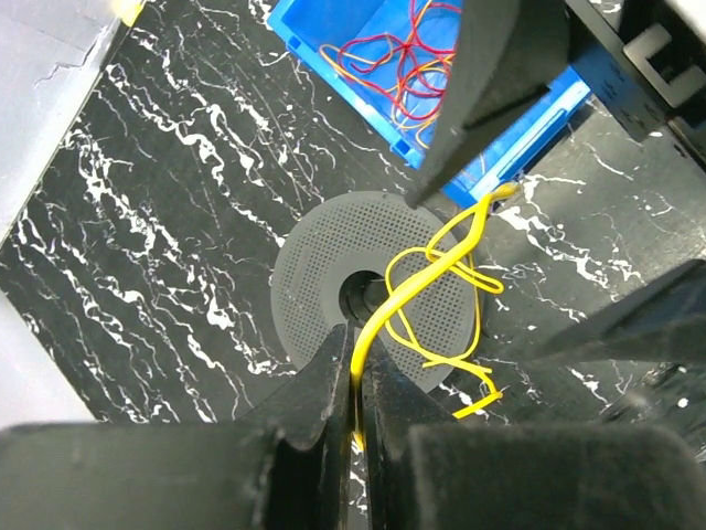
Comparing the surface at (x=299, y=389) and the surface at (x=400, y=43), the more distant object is the surface at (x=400, y=43).
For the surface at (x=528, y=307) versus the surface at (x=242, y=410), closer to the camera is the surface at (x=528, y=307).
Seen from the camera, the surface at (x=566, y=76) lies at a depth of 15.8 inches.
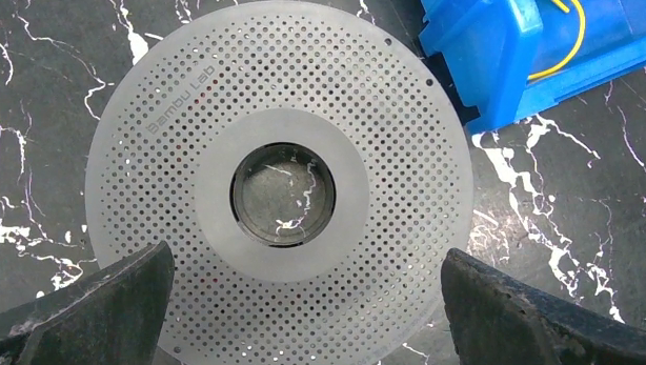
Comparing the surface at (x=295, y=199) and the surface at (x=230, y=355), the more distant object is the surface at (x=295, y=199).
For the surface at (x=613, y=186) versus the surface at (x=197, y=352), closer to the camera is the surface at (x=197, y=352).
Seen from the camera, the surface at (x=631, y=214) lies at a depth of 12.4 inches.
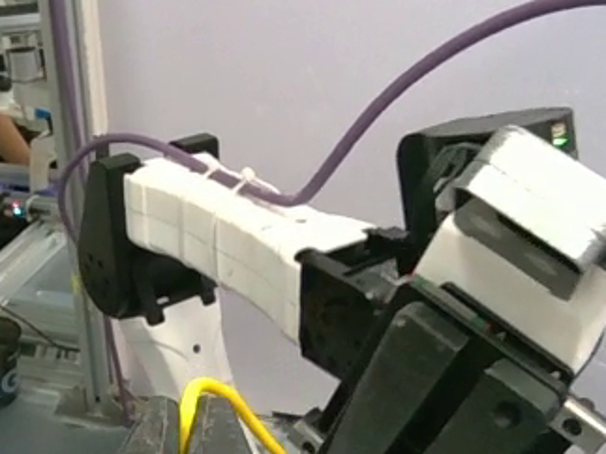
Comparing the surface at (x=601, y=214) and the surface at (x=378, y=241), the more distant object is the surface at (x=378, y=241).
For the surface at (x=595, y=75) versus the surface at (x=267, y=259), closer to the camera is the surface at (x=267, y=259).
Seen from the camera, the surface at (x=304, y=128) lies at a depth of 31.2 inches.
